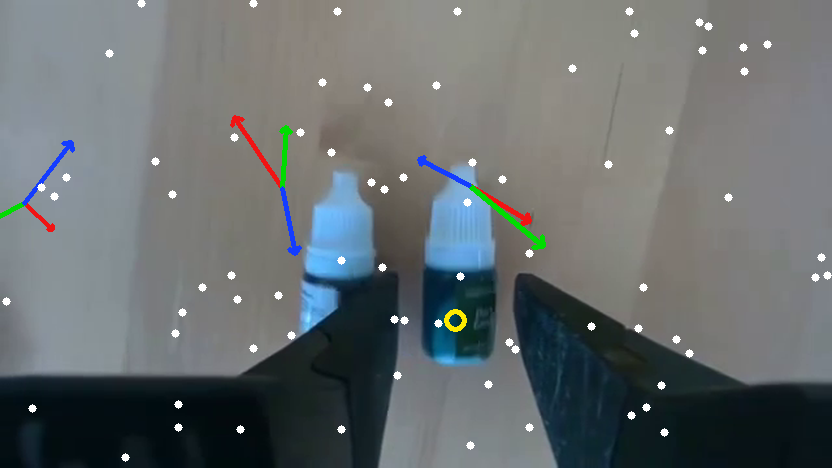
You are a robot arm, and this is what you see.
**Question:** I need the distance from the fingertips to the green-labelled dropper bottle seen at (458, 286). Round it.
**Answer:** 0.01 metres

